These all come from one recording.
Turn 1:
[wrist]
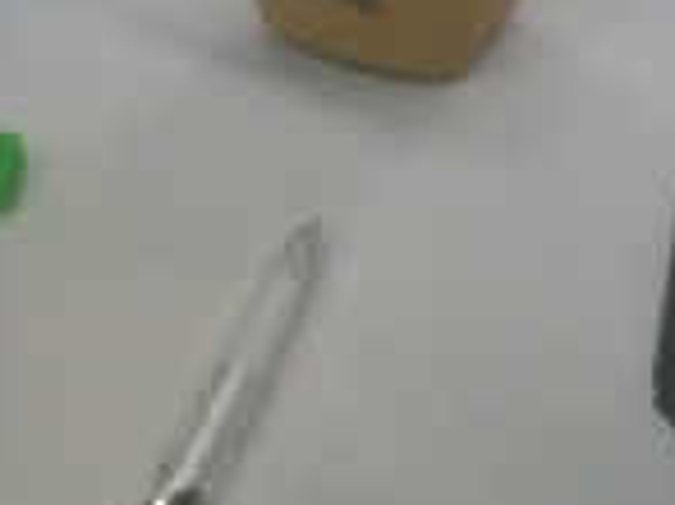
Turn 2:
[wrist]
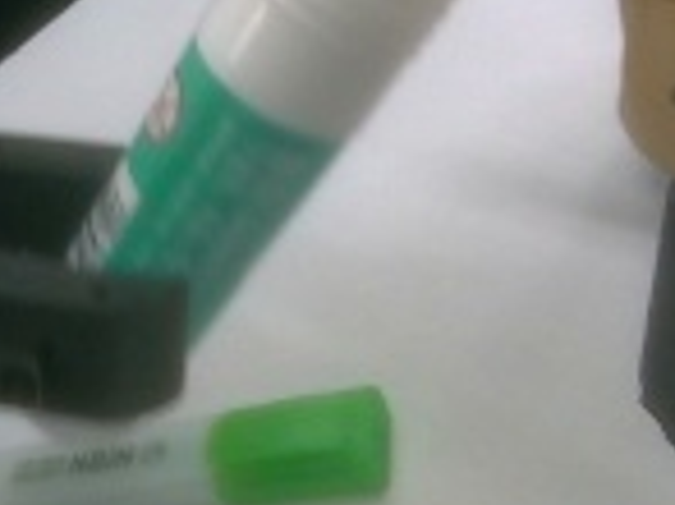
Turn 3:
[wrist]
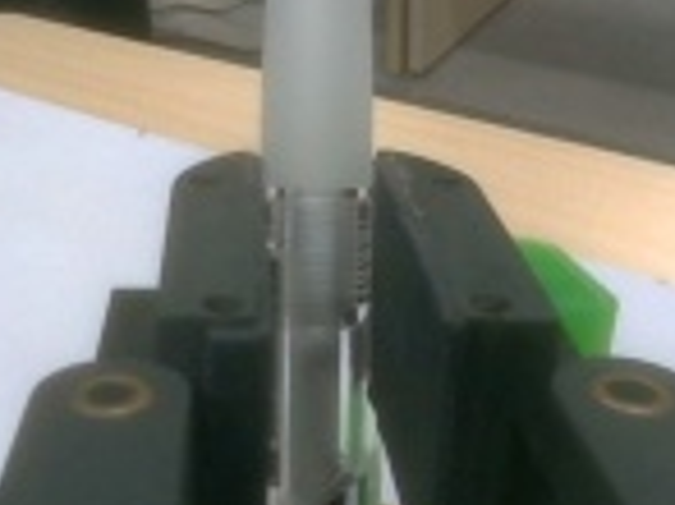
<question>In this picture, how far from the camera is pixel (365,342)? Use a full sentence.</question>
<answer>In this image, the depth of pixel (365,342) is roughly 9.1 centimeters.</answer>
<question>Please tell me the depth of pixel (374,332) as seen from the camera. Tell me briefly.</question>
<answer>The camera is separated from pixel (374,332) by 9.2 centimeters.</answer>
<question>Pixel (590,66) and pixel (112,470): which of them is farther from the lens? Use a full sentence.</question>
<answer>Of pixel (590,66) and pixel (112,470), the more distant from the viewpoint is pixel (590,66).</answer>
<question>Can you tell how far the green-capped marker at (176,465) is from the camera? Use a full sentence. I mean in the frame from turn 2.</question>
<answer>The scene depth at the green-capped marker at (176,465) is 24.2 centimeters.</answer>
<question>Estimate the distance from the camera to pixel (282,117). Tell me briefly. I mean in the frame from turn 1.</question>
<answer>The camera's distance to pixel (282,117) comes out to 30.0 centimeters.</answer>
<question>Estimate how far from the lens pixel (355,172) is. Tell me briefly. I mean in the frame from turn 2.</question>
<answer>The camera's distance to pixel (355,172) comes out to 31.8 centimeters.</answer>
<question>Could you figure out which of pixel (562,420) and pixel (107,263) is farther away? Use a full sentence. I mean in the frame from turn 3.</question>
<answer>Of the two, pixel (562,420) and pixel (107,263), the farther is pixel (107,263).</answer>
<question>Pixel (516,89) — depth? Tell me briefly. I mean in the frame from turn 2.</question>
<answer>Pixel (516,89) is at a depth of 31.6 centimeters.</answer>
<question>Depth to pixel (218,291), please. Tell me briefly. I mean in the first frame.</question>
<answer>The camera sees pixel (218,291) at a depth of 24.8 centimeters.</answer>
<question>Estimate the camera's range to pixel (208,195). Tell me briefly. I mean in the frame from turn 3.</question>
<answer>Measured from the camera, pixel (208,195) is 9.3 centimeters away.</answer>
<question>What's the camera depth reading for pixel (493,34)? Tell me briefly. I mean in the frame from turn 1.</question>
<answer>The distance from the camera to pixel (493,34) is 32.8 centimeters.</answer>
